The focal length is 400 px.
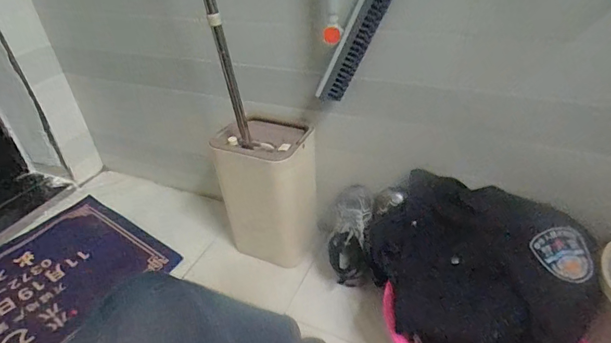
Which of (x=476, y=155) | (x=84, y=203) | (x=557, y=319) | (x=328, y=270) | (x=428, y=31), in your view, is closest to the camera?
(x=557, y=319)

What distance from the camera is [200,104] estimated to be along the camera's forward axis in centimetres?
112.2

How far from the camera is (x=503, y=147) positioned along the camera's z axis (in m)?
0.822

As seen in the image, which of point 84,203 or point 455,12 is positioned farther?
point 84,203

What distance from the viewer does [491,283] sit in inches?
29.71

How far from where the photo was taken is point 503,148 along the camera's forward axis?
0.823m

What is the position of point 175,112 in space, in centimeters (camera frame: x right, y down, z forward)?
(-38.9, -17.7, 118.5)

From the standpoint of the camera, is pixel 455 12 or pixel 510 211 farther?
pixel 510 211

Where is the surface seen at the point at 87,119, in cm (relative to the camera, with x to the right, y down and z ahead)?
(-71.9, -17.1, 130.4)

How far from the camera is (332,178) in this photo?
40.56 inches

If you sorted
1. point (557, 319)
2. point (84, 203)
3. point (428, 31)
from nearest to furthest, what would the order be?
1. point (557, 319)
2. point (428, 31)
3. point (84, 203)

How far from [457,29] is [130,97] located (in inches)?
36.69

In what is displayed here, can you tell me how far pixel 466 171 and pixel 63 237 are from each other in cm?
112.0

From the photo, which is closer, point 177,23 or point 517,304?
point 517,304

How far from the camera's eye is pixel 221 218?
122.4 centimetres

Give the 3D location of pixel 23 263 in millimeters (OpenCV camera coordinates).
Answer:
(-776, 254, 1088)

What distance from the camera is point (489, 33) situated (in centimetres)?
72.8

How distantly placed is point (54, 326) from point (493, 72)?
1125 millimetres

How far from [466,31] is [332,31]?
250mm

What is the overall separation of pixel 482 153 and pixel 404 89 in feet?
0.715

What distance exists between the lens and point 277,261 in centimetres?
107.1

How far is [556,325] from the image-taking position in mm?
661

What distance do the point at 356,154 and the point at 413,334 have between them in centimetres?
42.3
